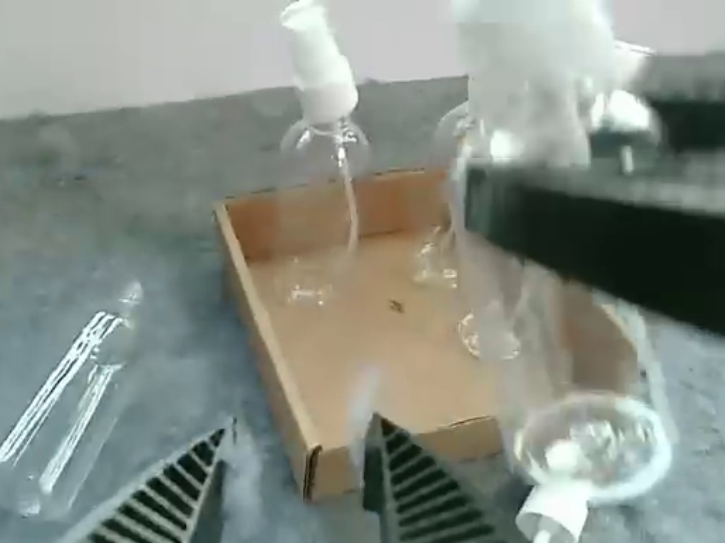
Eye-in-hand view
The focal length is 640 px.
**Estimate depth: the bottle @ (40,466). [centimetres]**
It's about 27.4 centimetres away.

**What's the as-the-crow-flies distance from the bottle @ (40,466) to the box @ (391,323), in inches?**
It's about 7.1 inches.

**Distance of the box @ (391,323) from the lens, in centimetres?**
The camera is 32.8 centimetres from the box @ (391,323).

